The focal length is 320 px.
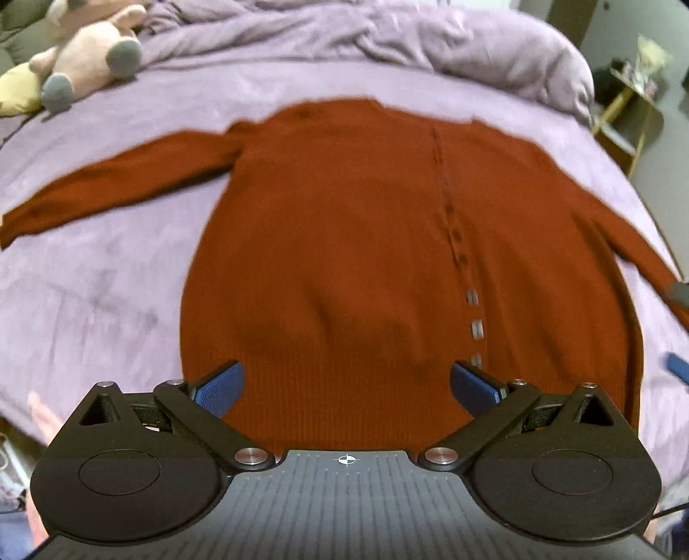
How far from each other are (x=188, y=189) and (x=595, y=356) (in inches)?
17.58

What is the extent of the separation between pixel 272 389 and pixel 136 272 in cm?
17.2

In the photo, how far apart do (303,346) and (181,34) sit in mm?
908

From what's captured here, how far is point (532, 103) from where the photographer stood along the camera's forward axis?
62.6 cm

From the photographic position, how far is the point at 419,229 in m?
0.288

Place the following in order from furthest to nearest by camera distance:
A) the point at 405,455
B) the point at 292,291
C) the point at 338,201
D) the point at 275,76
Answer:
the point at 275,76
the point at 338,201
the point at 292,291
the point at 405,455

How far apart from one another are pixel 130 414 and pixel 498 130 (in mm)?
578

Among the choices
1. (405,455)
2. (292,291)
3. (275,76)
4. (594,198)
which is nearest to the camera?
(405,455)

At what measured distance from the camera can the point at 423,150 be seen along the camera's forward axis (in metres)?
0.373

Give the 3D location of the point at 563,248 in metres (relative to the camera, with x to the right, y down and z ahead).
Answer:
(0.246, -0.043, 0.302)

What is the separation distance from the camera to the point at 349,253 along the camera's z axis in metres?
0.265

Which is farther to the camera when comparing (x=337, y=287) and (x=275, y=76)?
(x=275, y=76)

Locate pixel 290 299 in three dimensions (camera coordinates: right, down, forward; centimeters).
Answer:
(-4.0, 0.9, 24.0)

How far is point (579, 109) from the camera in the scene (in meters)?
0.599

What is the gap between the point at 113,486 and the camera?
42 mm

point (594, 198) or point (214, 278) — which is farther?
point (594, 198)

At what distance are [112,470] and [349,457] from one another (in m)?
0.052

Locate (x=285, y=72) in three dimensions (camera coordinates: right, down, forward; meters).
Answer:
(-0.121, -0.449, 0.566)

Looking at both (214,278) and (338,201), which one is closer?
(214,278)

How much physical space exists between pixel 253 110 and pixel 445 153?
11.99 inches

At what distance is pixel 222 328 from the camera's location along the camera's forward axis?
22.8cm

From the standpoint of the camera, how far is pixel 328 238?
0.272 metres

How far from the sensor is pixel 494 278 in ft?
0.843
